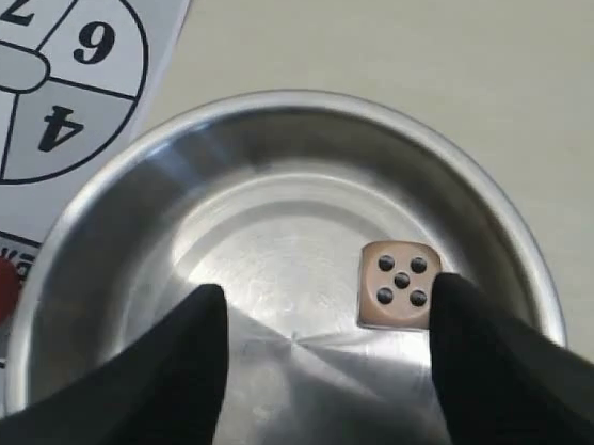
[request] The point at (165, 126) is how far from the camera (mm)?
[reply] 194 millimeters
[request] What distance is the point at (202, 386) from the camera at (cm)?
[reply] 9.9 centimeters
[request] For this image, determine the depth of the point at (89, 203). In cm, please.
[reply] 18.9 centimeters
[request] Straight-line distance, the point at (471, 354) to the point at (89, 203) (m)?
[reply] 0.145 meters
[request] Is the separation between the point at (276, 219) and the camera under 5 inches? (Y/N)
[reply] N
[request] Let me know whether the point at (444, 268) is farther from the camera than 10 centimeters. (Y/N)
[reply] Y
